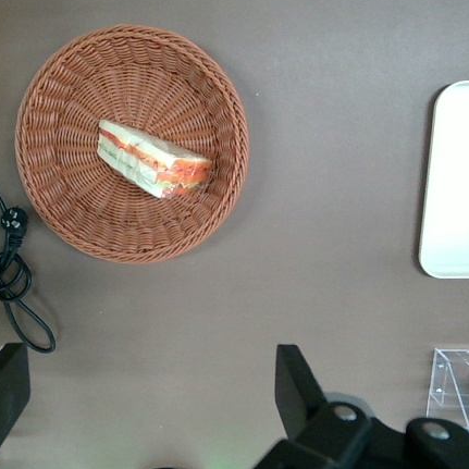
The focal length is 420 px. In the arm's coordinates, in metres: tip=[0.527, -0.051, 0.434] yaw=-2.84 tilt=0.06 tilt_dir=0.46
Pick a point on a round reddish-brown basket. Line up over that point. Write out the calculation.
Round reddish-brown basket: at (65, 211)
Going straight down, the gripper lands at: (193, 201)
Error right in the picture: about -0.171 m
Error up in the picture: about -0.011 m
Picture right, in the arm's axes = (cos(yaw), sin(yaw)) = (cos(-2.84), sin(-2.84)) = (-0.955, -0.297)
Picture up, in the arm's axes = (-sin(yaw), cos(yaw)) = (0.297, -0.955)
Move = error right * picture right + error up * picture up = -0.171 * (-0.955, -0.297) + (-0.011) * (0.297, -0.955) = (0.160, 0.061) m
New position = tip + move = (0.527, -0.051) + (0.160, 0.061) = (0.687, 0.010) m
Distance to move = sqrt(0.160^2 + 0.061^2) = 0.171 m
Lined up before moving (within 0.02 m)? 0.171 >= 0.02, so no
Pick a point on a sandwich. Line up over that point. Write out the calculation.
Sandwich: at (153, 159)
Going straight down, the gripper lands at: (193, 201)
Error right in the picture: about -0.039 m
Error up in the picture: about 0.060 m
Picture right, in the arm's axes = (cos(yaw), sin(yaw)) = (cos(-2.84), sin(-2.84)) = (-0.955, -0.297)
Picture up, in the arm's axes = (-sin(yaw), cos(yaw)) = (0.297, -0.955)
Move = error right * picture right + error up * picture up = -0.039 * (-0.955, -0.297) + 0.060 * (0.297, -0.955) = (0.055, -0.046) m
New position = tip + move = (0.527, -0.051) + (0.055, -0.046) = (0.582, -0.097) m
Distance to move = sqrt(0.055^2 + (-0.046)^2) = 0.072 m
Lined up before moving (within 0.02 m)? 0.072 >= 0.02, so no
